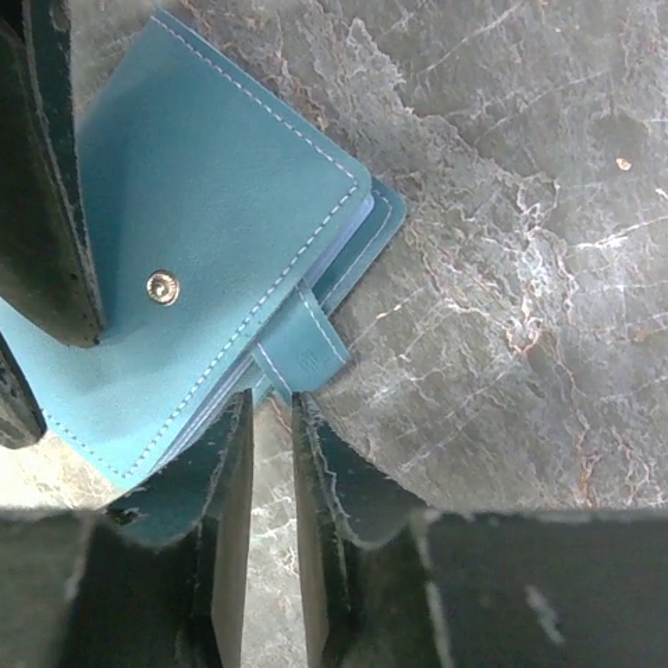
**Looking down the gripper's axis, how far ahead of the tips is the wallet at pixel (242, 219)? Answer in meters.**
0.032

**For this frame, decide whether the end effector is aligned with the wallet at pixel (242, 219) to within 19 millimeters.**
No

